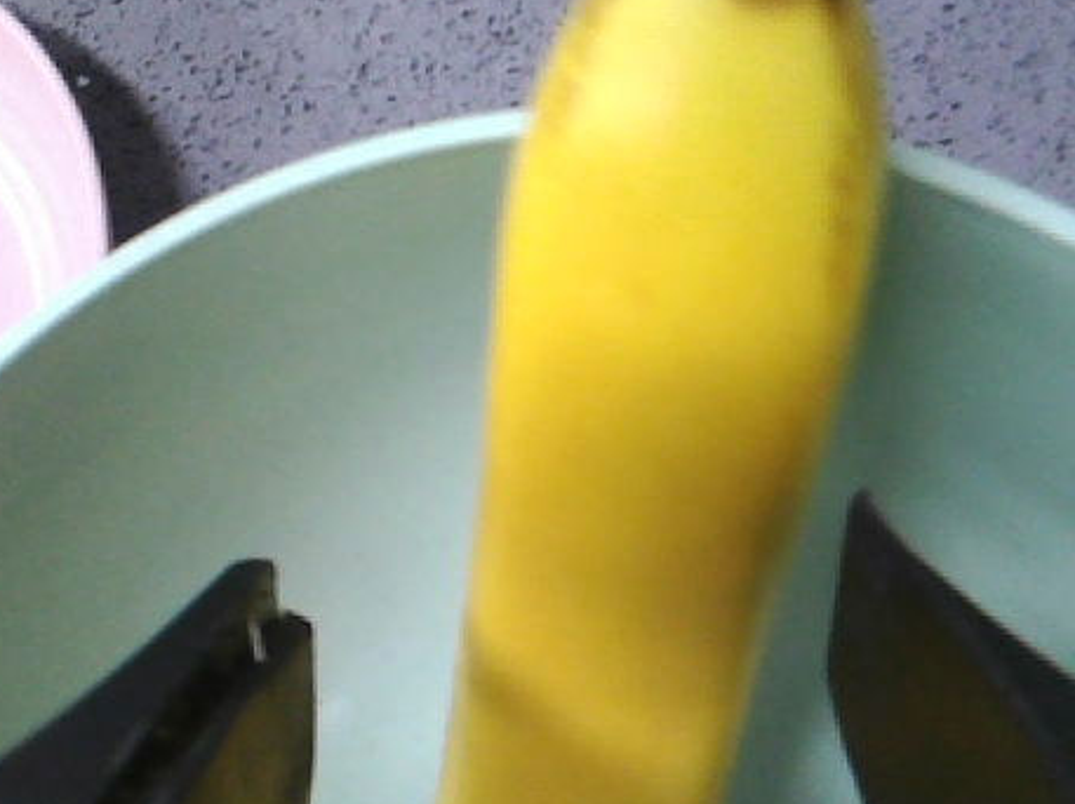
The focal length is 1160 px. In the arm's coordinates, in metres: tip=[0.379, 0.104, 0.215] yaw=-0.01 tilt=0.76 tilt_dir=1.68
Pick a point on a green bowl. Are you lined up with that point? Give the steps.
Green bowl: at (1069, 421)
Going straight down, the gripper lands at: (583, 650)
Error right in the picture ≈ 0.060 m
Error up in the picture ≈ 0.028 m
Picture right, in the arm's axes = (cos(yaw), sin(yaw)) = (cos(-0.01), sin(-0.01)) = (1.000, -0.010)
Picture up, in the arm's axes = (-sin(yaw), cos(yaw)) = (0.010, 1.000)
Move = error right × picture right + error up × picture up = 0.060 × (1.000, -0.010) + 0.028 × (0.010, 1.000) = (0.060, 0.027) m
Goal = tip + move = (0.379, 0.104) + (0.060, 0.027) = (0.439, 0.131) m
Distance to move = √(0.060² + 0.027²) = 0.066 m
Lined up (within 0.02 m)? 0.066 ≥ 0.02, so no
